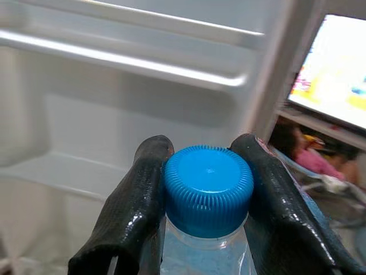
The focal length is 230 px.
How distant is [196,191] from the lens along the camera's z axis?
6.6 cm

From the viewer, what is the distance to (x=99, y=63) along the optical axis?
26.5 cm

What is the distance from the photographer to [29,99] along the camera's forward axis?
36.1 cm

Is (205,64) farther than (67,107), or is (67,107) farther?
(67,107)

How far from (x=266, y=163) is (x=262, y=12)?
20.2 cm

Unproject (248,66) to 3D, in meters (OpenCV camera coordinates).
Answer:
(0.070, -0.073, 0.244)

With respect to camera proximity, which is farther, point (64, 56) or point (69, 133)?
point (69, 133)

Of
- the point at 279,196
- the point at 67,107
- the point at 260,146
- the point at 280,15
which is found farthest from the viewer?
the point at 67,107

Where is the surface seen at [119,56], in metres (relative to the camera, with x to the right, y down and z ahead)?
(-0.069, -0.087, 0.258)

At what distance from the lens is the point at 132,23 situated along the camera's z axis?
0.239 meters

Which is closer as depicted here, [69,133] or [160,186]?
[160,186]

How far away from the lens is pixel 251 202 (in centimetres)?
7.2

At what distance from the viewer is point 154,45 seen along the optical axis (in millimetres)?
247

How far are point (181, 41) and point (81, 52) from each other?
0.374 ft

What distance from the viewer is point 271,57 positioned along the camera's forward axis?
0.225m

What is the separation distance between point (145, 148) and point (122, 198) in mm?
27

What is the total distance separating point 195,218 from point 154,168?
19 mm

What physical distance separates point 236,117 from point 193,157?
0.213 meters

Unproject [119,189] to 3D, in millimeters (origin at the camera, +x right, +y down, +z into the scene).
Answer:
(-18, 15, 65)

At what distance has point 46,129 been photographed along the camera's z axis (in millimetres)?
385

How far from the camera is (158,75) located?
10.32 inches

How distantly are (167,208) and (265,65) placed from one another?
20.3cm

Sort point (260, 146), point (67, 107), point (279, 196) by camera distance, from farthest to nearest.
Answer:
point (67, 107), point (260, 146), point (279, 196)
